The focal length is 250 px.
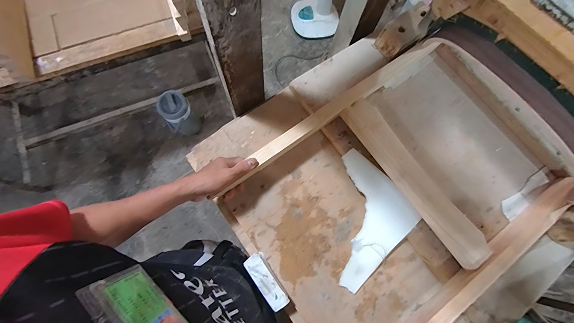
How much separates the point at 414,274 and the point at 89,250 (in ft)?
2.07

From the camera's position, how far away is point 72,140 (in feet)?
4.79

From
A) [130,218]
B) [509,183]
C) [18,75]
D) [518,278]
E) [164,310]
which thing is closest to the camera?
[164,310]

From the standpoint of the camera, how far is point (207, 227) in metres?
1.41

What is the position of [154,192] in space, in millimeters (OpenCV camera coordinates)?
(-239, 55, 445)

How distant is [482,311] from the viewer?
1.793 ft

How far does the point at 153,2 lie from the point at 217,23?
660 mm

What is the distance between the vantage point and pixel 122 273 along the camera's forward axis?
248mm

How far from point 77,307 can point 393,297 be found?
0.59 meters

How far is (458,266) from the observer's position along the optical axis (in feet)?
1.83

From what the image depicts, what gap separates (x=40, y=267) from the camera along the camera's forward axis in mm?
203

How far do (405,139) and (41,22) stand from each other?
115.3 cm

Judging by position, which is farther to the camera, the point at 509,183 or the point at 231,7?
the point at 509,183

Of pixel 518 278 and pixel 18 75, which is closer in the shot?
pixel 518 278

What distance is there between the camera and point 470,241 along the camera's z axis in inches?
20.77

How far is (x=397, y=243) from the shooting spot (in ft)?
1.88

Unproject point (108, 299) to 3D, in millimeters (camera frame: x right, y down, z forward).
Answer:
(-155, 120, 215)

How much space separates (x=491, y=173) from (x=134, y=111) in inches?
66.98

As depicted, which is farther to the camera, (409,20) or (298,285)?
(409,20)

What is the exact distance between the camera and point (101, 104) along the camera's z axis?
158.3cm

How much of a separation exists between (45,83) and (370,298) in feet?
3.69

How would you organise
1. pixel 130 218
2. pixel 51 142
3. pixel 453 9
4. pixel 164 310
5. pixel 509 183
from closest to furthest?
pixel 164 310 < pixel 130 218 < pixel 453 9 < pixel 509 183 < pixel 51 142

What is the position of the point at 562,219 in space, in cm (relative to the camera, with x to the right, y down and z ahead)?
(61.4, 13.0, 55.2)
